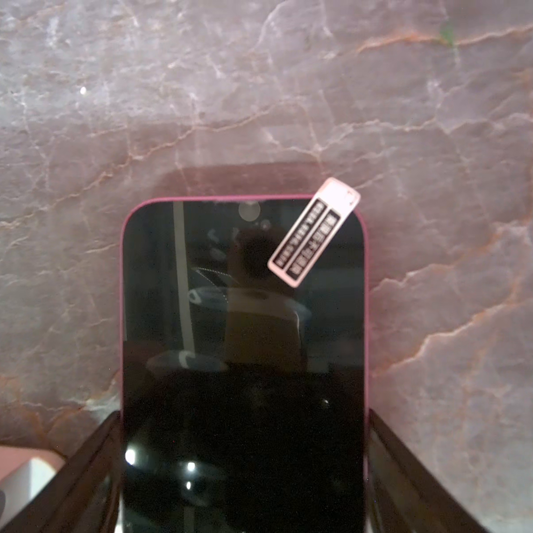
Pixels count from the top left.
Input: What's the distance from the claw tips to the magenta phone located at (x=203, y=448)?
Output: It's 0.013 metres.
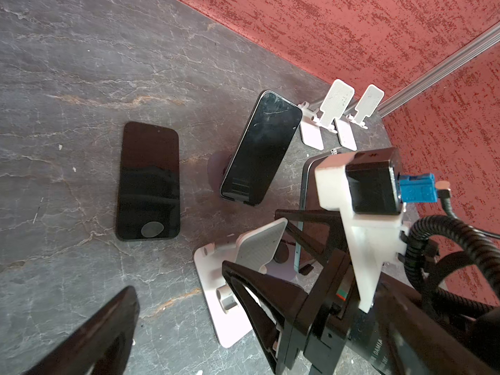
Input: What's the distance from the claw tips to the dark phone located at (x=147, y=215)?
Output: It's 0.234 metres.
